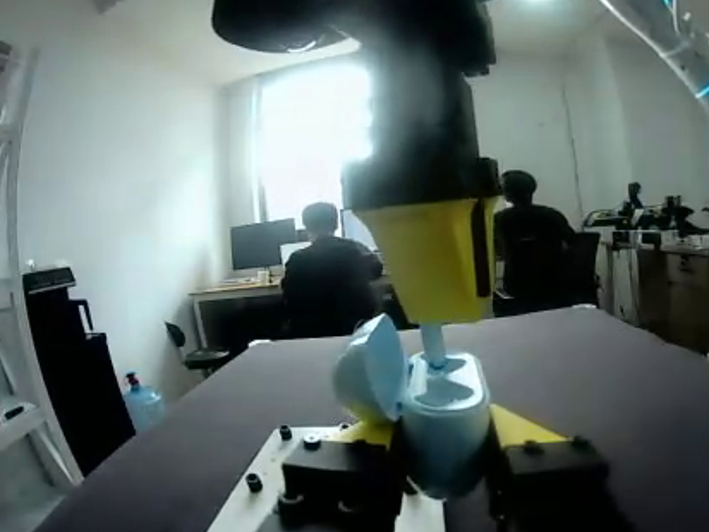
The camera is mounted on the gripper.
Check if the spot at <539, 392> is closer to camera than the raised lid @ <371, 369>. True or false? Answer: false
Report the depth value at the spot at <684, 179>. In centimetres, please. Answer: 180.7 cm, roughly.
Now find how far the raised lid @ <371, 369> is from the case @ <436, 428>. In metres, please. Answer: ~0.024 m
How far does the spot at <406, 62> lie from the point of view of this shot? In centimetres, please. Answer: It's 7.1 cm away.
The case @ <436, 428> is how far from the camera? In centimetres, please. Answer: Depth: 8.9 cm.
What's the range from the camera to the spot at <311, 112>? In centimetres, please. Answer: About 274.5 cm.
